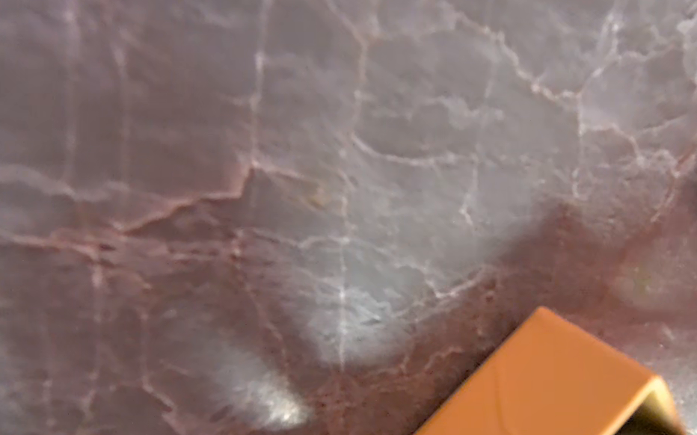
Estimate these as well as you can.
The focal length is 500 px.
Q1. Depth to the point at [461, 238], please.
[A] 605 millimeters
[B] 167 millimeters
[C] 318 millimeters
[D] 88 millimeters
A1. D

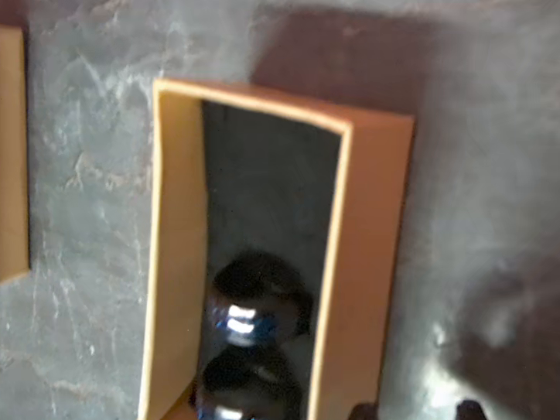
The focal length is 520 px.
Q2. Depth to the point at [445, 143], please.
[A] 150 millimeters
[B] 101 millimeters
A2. B

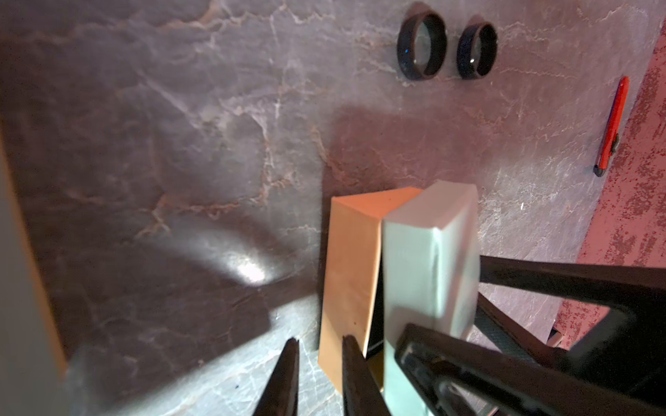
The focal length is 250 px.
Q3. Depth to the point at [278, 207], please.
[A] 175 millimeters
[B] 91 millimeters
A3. B

